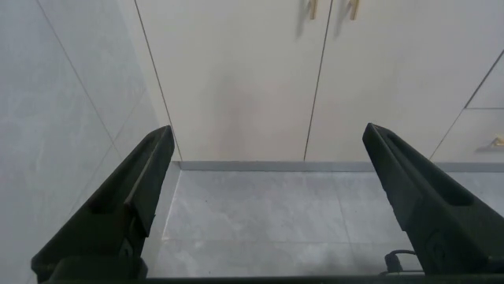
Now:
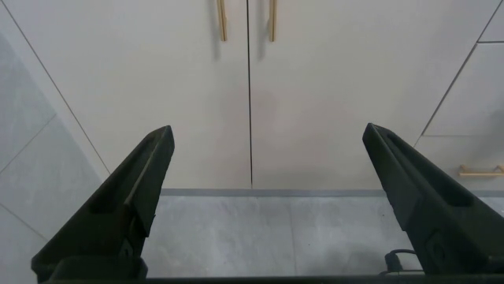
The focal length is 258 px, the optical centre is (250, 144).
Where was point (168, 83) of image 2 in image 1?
[252, 59]
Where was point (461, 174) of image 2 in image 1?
[497, 144]
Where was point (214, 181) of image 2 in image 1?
[272, 154]
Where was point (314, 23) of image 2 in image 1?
[387, 5]
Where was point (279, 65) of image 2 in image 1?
[351, 42]
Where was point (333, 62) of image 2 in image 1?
[397, 40]
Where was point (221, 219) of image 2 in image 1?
[274, 191]
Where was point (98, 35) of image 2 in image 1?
[204, 16]
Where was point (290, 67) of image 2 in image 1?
[360, 45]
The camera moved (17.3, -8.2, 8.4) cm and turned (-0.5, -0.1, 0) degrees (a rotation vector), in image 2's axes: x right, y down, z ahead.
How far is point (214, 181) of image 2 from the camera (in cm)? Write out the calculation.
Match in image 1: (272, 154)
Lens distortion: small
With the camera's turn undone = (272, 154) rotated by (0.5, 0.1, 0) degrees = (272, 152)
Shift in x = 272 − 214 = 58 px
Pixels from centre = 272 − 250 = 22 px
Depth = (focal length × move right − pixels from centre × move ahead) / shift = (258 × 17.3 − 22 × 8.4) / 58 = (4463.4 − 184.8) / 58 = 4278.6 / 58 = 73.8 cm
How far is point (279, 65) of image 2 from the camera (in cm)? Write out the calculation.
Match in image 1: (351, 42)
Lens distortion: small
With the camera's turn undone = (351, 42) rotated by (0.5, 0.1, 0) degrees = (352, 39)
Shift in x = 352 − 279 = 73 px
Pixels from centre = 352 − 250 = 102 px
Depth = (focal length × move right − pixels from centre × move ahead) / shift = (258 × 17.3 − 102 × 8.4) / 73 = (4463.4 − 856.8) / 73 = 3606.6 / 73 = 49.4 cm
